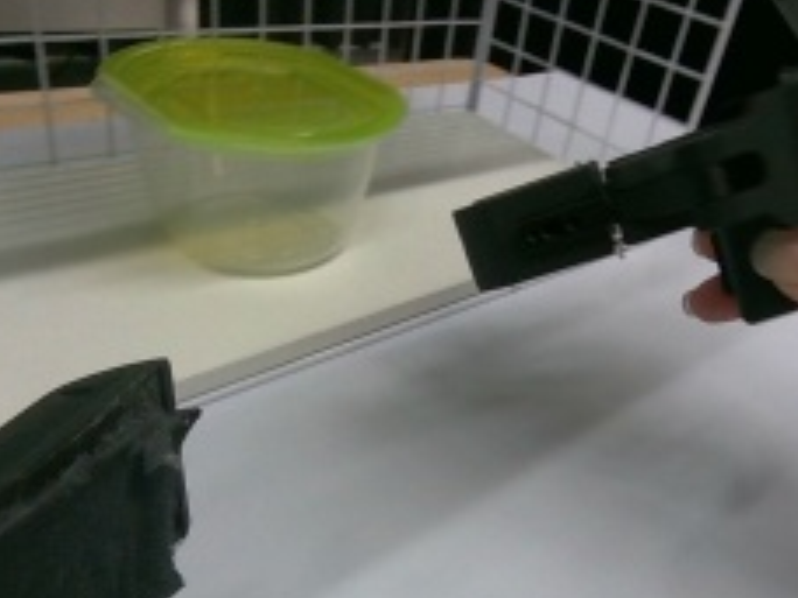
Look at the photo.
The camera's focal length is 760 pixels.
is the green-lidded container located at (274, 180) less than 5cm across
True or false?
False

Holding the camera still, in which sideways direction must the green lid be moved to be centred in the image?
Right

